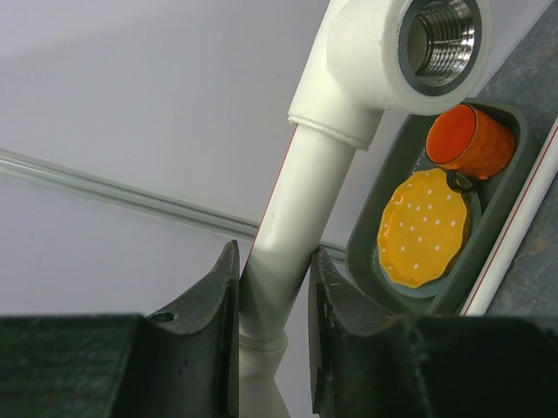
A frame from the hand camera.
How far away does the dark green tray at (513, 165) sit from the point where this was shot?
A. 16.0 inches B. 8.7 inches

A

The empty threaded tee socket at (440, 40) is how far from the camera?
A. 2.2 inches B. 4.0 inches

B

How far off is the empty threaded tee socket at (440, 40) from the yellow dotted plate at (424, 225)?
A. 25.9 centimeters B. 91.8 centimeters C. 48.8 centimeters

C

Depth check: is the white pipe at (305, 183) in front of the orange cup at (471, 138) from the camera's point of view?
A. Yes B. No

A

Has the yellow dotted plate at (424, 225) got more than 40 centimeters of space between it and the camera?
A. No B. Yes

B

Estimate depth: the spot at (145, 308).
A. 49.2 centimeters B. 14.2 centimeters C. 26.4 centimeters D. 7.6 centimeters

A

